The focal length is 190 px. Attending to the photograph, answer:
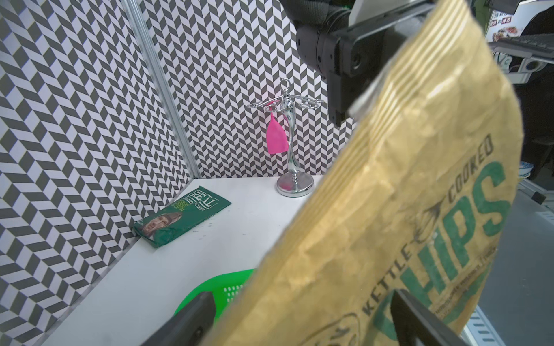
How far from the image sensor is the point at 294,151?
777 millimetres

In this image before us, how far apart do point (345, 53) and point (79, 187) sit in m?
0.62

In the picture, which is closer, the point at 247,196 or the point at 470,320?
the point at 470,320

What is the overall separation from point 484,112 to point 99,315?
63.5 cm

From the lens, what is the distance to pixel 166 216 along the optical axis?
58.5 centimetres

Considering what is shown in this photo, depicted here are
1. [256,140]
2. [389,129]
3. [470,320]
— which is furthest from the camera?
[256,140]

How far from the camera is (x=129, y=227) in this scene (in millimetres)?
559

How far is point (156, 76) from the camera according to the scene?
0.67 m

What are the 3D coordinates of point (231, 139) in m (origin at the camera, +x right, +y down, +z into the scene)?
(-0.245, -0.167, 0.791)

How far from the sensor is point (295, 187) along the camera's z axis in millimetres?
662

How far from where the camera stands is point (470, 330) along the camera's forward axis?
32.1cm

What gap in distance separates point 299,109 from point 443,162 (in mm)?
671

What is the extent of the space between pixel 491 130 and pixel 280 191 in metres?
0.60

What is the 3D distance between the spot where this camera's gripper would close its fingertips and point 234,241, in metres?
0.46

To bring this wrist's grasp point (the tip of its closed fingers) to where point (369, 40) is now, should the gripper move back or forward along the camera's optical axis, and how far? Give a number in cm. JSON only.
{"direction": "forward", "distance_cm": 3.1}

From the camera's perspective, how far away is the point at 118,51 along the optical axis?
0.55m

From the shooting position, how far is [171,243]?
52.9 cm

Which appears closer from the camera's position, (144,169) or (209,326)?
(209,326)

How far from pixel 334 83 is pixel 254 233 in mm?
451

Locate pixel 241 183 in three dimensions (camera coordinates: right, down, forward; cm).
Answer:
(-18.9, 0.4, 73.1)

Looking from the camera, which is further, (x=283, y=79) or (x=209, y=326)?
(x=283, y=79)

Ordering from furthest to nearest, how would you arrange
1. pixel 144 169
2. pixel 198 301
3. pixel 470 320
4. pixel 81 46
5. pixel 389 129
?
pixel 144 169 > pixel 81 46 > pixel 470 320 > pixel 198 301 > pixel 389 129

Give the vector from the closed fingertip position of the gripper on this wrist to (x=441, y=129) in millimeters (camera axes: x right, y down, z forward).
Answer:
(52, -68, -27)

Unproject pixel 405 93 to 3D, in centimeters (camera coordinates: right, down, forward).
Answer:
(3.6, -2.7, 6.1)

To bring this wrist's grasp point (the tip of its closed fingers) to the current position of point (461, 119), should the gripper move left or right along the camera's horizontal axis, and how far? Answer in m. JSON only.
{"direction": "right", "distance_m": 0.064}

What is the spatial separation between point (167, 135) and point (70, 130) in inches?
11.75

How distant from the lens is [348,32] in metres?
0.13
